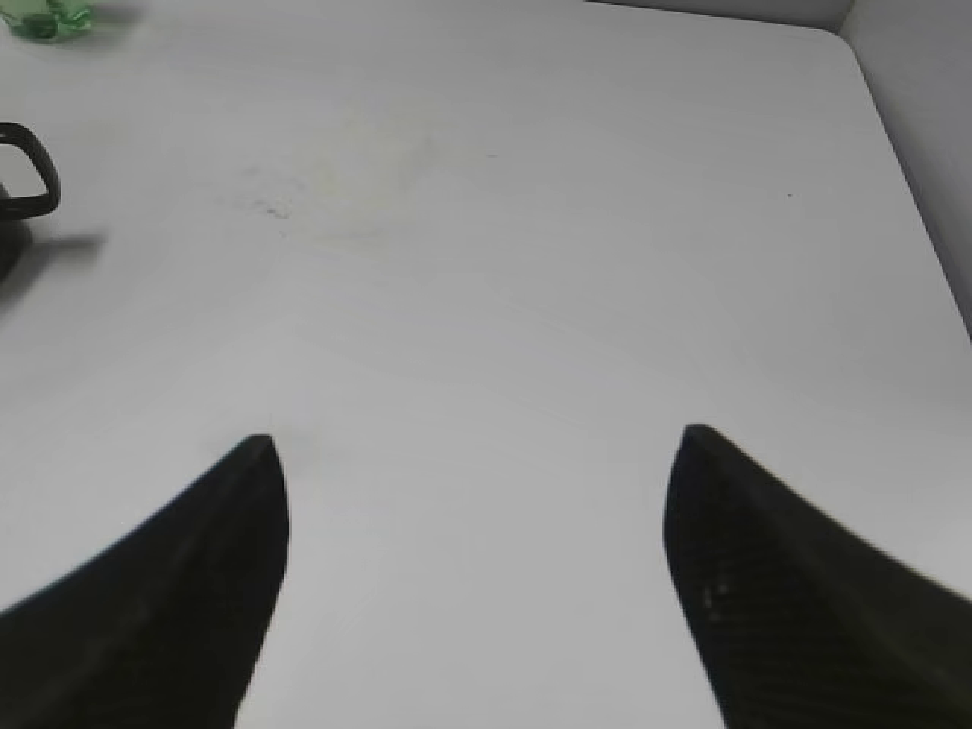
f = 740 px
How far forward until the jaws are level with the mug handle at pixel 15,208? about 27.9cm
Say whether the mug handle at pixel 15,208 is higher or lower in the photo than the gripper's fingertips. higher
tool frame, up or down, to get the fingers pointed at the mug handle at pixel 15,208 down
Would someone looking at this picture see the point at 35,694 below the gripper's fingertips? yes
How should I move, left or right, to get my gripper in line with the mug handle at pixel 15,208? left
